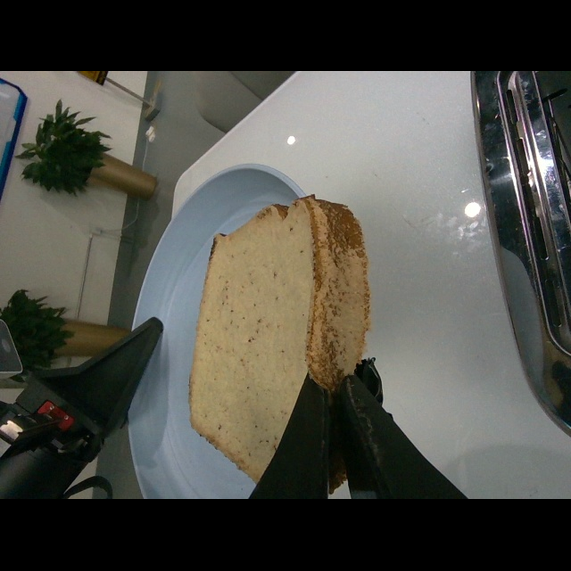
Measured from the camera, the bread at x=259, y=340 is 14.9 cm away.
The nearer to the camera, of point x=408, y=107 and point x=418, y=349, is point x=418, y=349.
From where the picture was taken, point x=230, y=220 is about 23.1 cm away.
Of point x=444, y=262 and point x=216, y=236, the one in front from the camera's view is point x=216, y=236.
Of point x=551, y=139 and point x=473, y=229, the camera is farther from point x=473, y=229.
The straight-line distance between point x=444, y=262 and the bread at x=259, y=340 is 30.7 cm.
